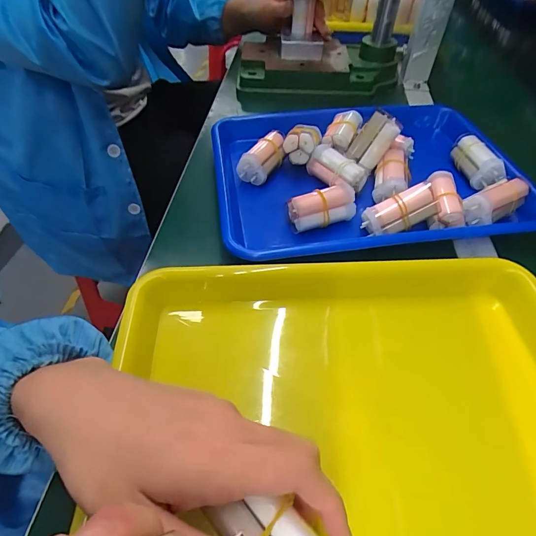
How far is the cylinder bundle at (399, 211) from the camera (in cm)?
34.6
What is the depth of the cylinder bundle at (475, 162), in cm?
41.8
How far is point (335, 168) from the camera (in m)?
0.387
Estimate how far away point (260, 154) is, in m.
0.402
